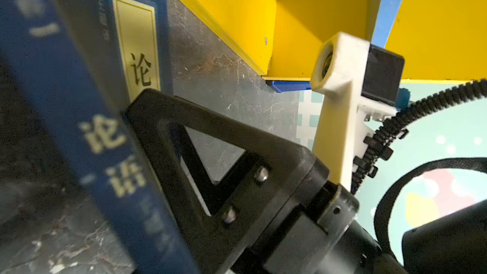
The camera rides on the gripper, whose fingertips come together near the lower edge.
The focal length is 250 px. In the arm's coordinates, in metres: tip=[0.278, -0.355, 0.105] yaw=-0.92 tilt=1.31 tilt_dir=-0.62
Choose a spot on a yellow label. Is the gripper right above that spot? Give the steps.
Yellow label: at (135, 15)
Where the gripper would land: (84, 231)
Error right in the picture ≈ 0.039 m
Error up in the picture ≈ 0.099 m
Picture right, in the arm's axes = (cos(yaw), sin(yaw)) = (cos(-0.92), sin(-0.92)) = (0.606, -0.796)
Picture up, in the arm's axes = (-sin(yaw), cos(yaw)) = (0.796, 0.606)
Move = error right * picture right + error up * picture up = 0.039 * (0.606, -0.796) + 0.099 * (0.796, 0.606) = (0.102, 0.029) m
Target = tip + move = (0.278, -0.355) + (0.102, 0.029) = (0.380, -0.326) m
Length of the move = sqrt(0.102^2 + 0.029^2) = 0.106 m
Lined up (within 0.02 m)? 0.106 >= 0.02, so no
